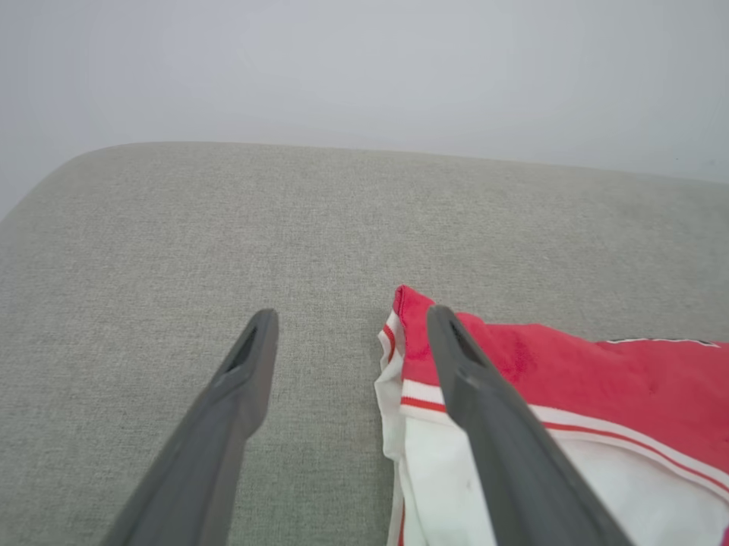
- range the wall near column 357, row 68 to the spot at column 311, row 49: 6.2 cm
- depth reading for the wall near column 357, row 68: 47.6 cm
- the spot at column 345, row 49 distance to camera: 45.9 cm
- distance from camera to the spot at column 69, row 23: 41.4 cm
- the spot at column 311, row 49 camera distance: 45.6 cm
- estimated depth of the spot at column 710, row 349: 22.2 cm
